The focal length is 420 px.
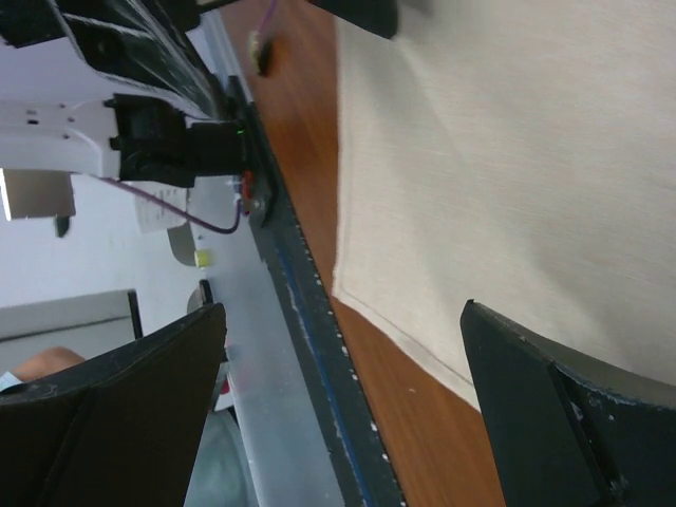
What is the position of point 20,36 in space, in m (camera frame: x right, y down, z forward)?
(-0.205, -0.141, 0.259)

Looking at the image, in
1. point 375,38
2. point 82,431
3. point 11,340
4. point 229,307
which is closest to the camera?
point 82,431

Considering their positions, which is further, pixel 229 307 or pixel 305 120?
pixel 229 307

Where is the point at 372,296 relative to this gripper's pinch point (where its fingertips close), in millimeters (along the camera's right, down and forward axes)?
(20, 8, 144)

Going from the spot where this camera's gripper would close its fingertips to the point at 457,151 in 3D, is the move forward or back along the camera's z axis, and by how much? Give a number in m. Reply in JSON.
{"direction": "forward", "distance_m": 0.054}

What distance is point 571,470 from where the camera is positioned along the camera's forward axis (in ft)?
0.257

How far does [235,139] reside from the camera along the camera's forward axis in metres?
0.476

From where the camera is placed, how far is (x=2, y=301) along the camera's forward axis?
2205 mm

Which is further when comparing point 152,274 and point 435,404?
point 152,274

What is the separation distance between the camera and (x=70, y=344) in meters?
2.319

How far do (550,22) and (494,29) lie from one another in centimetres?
2.7

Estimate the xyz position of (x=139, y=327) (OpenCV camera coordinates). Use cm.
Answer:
(-122.3, 40.2, 244.5)

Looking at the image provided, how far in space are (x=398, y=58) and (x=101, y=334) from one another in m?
2.644

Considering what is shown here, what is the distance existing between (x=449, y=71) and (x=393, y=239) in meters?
0.103

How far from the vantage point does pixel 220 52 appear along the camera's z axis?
1.906 feet

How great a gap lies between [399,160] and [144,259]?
102.95 inches

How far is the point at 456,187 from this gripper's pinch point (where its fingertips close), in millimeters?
98

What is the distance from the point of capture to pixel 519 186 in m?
0.175

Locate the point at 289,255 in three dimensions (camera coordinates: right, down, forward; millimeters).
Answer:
(-60, -5, 442)

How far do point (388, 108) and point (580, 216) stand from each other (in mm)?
137

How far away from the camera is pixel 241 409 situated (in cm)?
78.7

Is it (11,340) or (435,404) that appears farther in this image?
(11,340)

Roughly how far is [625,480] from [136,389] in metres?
0.092

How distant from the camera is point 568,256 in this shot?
0.160m

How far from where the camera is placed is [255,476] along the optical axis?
762mm

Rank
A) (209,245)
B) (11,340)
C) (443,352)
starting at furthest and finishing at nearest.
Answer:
(11,340)
(209,245)
(443,352)

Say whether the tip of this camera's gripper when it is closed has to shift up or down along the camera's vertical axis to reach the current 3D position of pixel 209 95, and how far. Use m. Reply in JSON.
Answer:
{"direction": "up", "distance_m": 0.078}
